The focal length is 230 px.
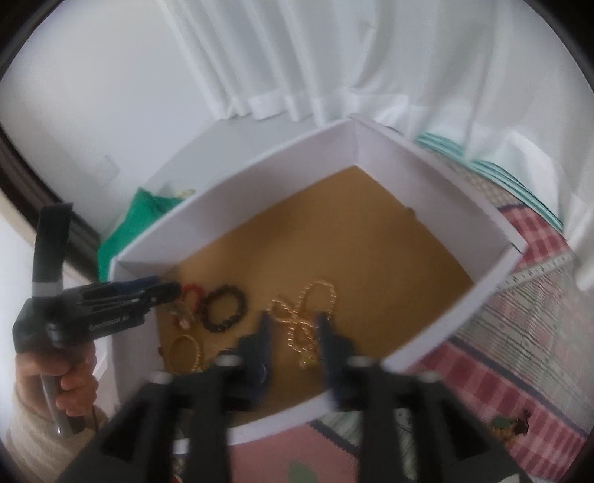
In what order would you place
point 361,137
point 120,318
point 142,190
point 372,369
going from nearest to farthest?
point 372,369 < point 120,318 < point 361,137 < point 142,190

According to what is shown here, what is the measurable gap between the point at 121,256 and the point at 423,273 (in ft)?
1.48

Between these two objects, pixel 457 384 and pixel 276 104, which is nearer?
pixel 457 384

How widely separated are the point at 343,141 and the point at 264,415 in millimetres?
405

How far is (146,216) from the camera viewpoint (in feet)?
1.44

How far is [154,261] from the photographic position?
13.56 inches

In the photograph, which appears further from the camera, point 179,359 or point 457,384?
point 179,359

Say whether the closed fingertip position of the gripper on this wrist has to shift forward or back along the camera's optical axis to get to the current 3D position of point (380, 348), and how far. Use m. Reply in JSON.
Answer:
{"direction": "forward", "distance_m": 0.095}

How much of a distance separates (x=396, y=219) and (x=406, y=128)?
0.22 m

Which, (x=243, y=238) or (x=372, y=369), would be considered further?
(x=243, y=238)

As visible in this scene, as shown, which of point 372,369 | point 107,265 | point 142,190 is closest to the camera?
point 372,369

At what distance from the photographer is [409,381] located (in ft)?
0.23

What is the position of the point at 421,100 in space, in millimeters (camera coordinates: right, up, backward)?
(230, 279, -285)

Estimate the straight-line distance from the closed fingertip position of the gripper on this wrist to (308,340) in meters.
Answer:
0.14

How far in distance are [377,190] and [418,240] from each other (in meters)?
0.11

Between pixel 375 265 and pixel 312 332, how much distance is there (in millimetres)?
115

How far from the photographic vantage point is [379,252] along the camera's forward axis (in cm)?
28.2

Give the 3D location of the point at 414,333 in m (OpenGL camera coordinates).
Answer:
(0.137, -0.086, -0.220)

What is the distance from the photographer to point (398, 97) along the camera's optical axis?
1.058 feet

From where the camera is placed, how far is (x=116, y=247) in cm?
47.1

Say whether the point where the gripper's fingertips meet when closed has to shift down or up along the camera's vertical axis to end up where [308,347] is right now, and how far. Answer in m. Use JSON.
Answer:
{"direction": "down", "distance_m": 0.067}

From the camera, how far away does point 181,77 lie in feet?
1.83

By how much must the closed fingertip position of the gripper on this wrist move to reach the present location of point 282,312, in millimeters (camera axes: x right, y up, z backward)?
(-14, -33, -150)

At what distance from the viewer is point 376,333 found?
234 millimetres

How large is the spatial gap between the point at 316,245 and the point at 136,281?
0.784 ft

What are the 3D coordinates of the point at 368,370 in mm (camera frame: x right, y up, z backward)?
(29, -43, -75)

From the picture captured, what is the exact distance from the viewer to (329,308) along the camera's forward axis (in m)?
0.27
